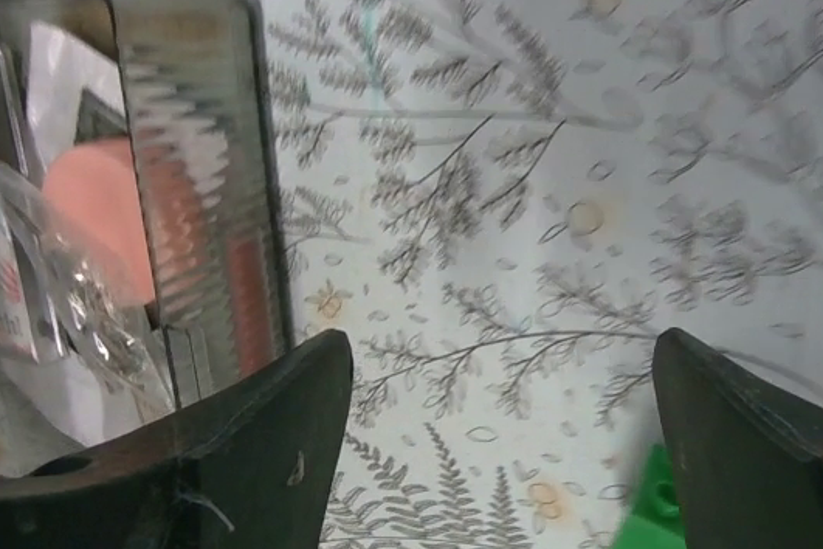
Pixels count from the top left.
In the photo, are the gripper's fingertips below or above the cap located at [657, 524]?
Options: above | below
above
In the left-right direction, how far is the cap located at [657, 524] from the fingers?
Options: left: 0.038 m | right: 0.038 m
right: 0.038 m
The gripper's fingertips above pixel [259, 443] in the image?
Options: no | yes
yes
